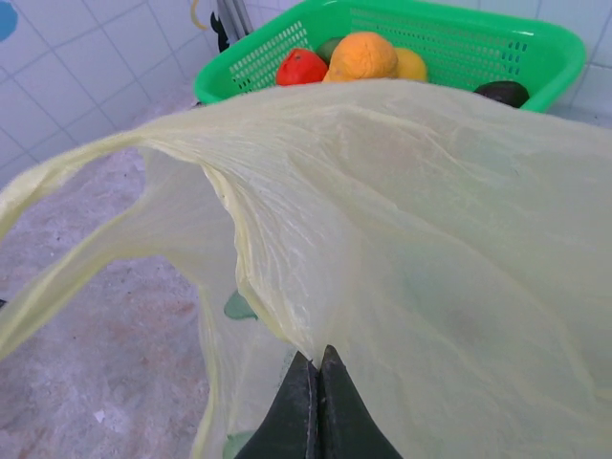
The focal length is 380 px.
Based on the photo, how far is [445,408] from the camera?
22.9cm

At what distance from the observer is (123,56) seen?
2.130 feet

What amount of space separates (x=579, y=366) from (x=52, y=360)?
46.0 centimetres

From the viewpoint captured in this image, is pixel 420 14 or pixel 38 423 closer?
pixel 38 423

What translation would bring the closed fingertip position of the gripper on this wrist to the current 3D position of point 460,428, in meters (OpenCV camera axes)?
(0.089, 0.085, 0.128)

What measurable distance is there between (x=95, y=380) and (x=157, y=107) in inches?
18.24

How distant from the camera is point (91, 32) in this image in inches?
23.63

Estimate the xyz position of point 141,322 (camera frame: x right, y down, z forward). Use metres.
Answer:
(-0.173, 0.095, 0.381)

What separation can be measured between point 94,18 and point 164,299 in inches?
19.65

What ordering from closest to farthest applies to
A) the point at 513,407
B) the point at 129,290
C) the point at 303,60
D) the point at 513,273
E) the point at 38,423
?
the point at 513,407
the point at 513,273
the point at 38,423
the point at 129,290
the point at 303,60

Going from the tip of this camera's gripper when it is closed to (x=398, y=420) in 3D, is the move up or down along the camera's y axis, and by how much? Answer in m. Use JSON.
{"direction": "down", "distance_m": 0.081}

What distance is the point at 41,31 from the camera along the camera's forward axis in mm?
555

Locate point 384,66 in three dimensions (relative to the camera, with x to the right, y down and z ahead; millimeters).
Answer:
(79, -172, 391)

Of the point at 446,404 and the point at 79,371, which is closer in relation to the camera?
the point at 446,404

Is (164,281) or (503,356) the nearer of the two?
(503,356)

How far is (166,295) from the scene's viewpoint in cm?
39.5

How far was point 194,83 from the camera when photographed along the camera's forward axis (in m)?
0.451

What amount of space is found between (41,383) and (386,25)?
22.21 inches

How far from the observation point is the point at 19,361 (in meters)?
0.388

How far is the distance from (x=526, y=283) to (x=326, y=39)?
44.5 centimetres

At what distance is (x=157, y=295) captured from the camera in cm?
39.8

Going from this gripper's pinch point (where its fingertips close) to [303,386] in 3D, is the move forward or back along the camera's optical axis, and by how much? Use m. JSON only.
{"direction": "back", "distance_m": 0.024}

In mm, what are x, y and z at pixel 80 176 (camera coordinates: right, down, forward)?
(-352, -83, 571)

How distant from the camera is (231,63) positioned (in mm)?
485

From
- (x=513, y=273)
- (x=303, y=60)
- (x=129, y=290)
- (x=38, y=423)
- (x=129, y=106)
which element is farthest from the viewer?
(x=129, y=106)

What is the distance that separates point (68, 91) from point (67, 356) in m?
0.455

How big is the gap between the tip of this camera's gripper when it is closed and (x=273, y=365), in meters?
0.233
